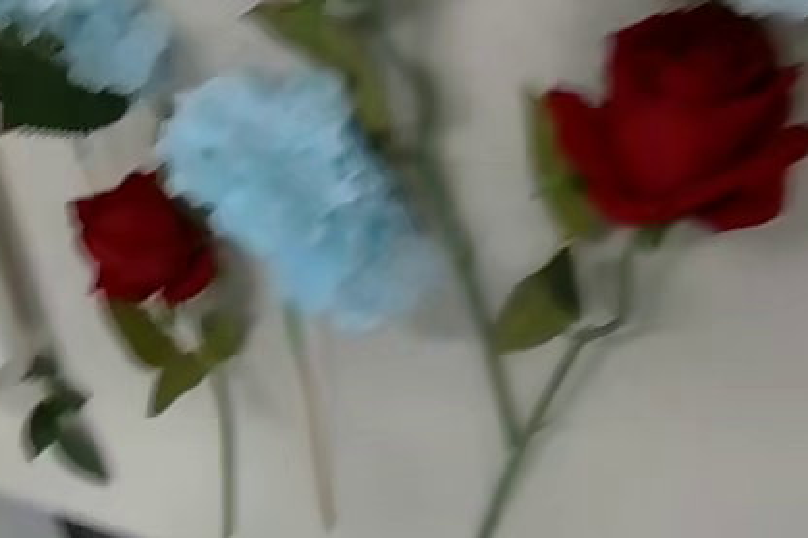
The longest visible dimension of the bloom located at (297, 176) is 14 cm.
